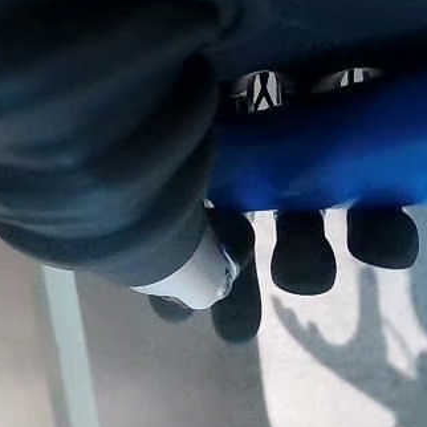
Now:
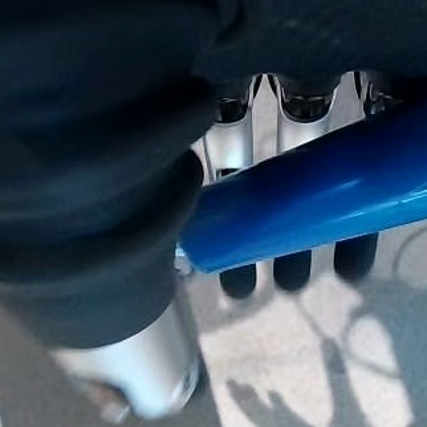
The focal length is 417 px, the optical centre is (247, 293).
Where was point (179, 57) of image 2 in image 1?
on the gripper
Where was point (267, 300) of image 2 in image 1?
hidden
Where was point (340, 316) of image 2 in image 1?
hidden
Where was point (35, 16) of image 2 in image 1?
on the gripper
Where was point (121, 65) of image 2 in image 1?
on the gripper
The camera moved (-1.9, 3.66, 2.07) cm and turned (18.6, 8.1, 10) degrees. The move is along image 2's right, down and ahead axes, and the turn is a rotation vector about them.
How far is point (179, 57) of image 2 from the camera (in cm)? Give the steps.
Same point in image 1: it moves with the camera, so can't triangulate
Estimated depth ≈ 5.8 cm
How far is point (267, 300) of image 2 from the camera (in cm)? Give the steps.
Same point in image 1: hidden, so can't triangulate
Estimated depth ≈ 44.7 cm
